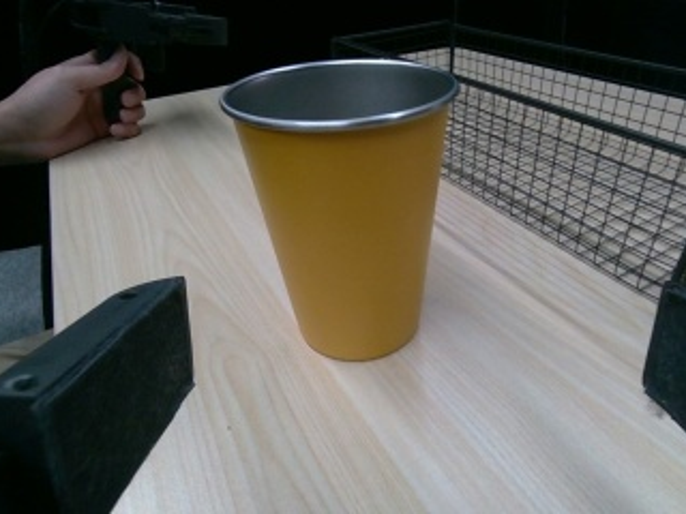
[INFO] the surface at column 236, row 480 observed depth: 16.7 centimetres
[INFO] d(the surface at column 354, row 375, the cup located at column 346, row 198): 8.5 centimetres
